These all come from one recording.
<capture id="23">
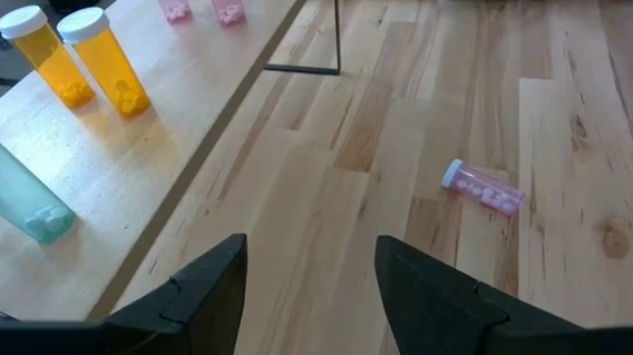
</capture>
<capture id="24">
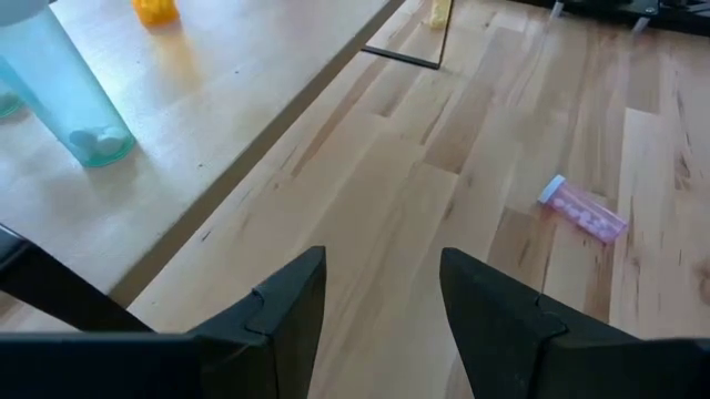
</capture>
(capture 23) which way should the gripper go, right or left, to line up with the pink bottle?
Right.
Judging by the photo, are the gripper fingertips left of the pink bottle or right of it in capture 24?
Left.
